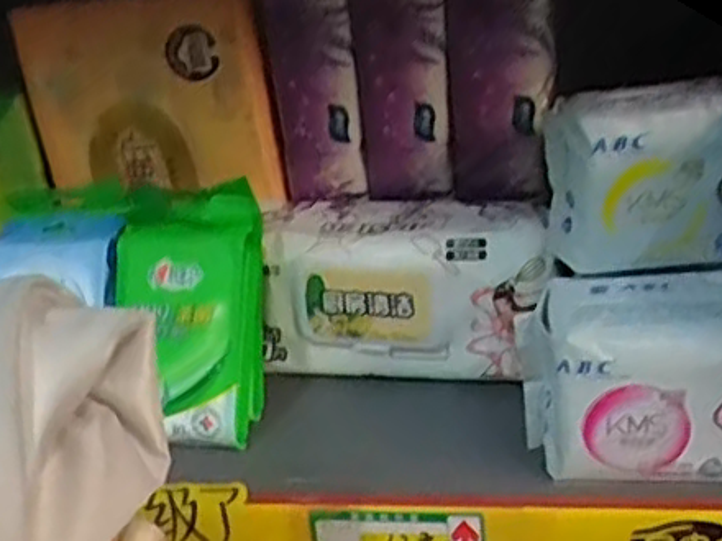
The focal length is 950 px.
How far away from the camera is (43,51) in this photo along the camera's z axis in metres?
0.614

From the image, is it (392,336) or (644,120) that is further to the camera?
(392,336)

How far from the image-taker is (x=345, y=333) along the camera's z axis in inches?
22.89

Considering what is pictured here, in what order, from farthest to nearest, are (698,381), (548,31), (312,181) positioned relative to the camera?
(312,181)
(548,31)
(698,381)

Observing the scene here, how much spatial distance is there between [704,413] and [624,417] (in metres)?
0.036

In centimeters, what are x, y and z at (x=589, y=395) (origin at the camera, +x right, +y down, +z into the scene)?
(10.9, 6.0, 45.4)

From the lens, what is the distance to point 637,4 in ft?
1.850

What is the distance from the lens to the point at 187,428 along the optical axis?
21.40 inches

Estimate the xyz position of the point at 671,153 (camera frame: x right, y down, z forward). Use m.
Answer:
(0.150, -0.057, 0.460)

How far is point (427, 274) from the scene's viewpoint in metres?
0.554

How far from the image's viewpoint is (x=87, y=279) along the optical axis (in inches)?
22.16

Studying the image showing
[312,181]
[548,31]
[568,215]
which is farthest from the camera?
[312,181]

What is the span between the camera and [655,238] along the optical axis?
48.3 cm

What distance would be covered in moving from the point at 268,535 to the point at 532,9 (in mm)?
328

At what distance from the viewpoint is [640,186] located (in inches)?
18.66

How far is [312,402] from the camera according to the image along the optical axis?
63.0 cm

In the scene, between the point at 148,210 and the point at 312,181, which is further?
the point at 312,181

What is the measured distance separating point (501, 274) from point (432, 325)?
5.4 centimetres

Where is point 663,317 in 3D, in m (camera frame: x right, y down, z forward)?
(0.143, 0.022, 0.449)

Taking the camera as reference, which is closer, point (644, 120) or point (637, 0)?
point (644, 120)

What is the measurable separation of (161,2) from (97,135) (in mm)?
104

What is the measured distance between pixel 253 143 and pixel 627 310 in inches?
10.82

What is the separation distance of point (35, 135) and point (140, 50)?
10.7 centimetres
